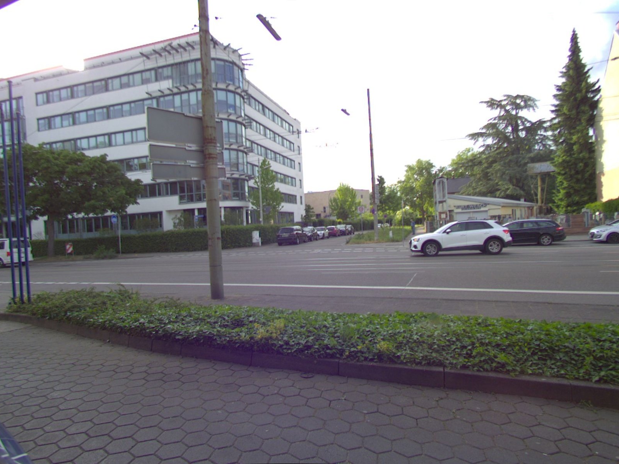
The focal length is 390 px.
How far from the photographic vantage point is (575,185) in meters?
39.7

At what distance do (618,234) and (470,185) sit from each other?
5739cm

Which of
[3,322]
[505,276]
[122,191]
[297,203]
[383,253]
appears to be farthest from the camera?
[297,203]

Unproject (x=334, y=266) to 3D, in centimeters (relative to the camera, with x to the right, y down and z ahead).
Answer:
(105, 140, 1625)

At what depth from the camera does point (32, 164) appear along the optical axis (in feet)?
93.8

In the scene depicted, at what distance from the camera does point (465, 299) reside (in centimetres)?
863

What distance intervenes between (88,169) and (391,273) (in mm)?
26363

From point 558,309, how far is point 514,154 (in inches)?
3057

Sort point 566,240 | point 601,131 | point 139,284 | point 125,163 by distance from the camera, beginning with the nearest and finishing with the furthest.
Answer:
point 139,284 < point 566,240 < point 601,131 < point 125,163

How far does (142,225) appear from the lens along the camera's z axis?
1553 inches

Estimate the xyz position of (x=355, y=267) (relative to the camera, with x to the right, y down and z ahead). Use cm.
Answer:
(180, 136, 1531)

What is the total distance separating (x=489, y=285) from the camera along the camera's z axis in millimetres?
10140

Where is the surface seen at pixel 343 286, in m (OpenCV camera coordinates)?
(0.94, 1.51, 10.97)

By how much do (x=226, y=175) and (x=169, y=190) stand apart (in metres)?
34.9

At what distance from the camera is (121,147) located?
43.5 m

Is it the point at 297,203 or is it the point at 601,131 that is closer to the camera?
the point at 601,131

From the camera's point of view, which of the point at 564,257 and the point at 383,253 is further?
the point at 383,253

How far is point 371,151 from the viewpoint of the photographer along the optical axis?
101 feet

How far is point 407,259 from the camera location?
17.3 meters

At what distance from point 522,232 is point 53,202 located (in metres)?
32.4

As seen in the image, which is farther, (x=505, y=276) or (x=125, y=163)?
(x=125, y=163)

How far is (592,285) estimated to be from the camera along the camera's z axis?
31.0 feet

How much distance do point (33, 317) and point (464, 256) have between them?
52.7 ft
